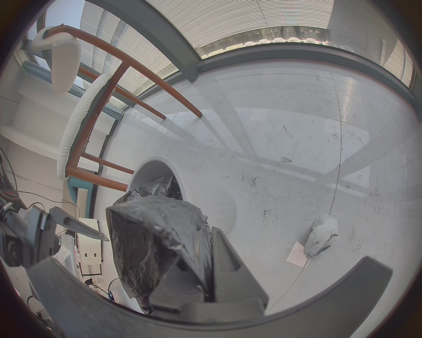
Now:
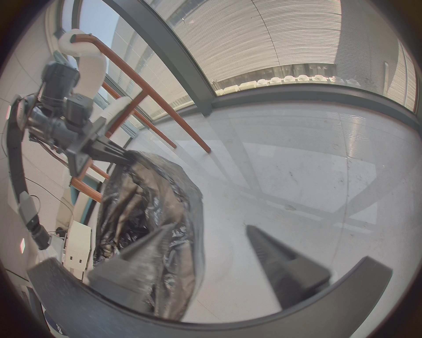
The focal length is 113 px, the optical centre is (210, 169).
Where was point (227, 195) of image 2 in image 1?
[222, 158]
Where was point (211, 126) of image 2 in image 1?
[198, 91]
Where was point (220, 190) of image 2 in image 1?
[215, 155]
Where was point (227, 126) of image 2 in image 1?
[215, 90]
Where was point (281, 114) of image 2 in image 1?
[272, 75]
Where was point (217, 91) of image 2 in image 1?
[201, 56]
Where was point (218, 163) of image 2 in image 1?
[210, 128]
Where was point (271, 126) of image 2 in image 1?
[262, 87]
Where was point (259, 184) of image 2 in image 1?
[253, 144]
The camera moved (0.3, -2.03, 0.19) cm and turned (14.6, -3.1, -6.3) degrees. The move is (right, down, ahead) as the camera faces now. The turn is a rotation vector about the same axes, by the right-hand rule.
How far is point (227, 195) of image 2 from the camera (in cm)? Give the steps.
Match in image 1: (222, 158)
Lens distortion: small
Corrected for the turn = (222, 158) rotated by (-14.6, 3.1, 6.3) degrees = (228, 189)
Parallax in y = 189 - 195 = -6 px, too small to triangulate
Depth: about 36.4 cm
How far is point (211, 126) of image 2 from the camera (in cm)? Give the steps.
Match in image 1: (198, 91)
Lens distortion: too large to triangulate
Depth: about 63.1 cm
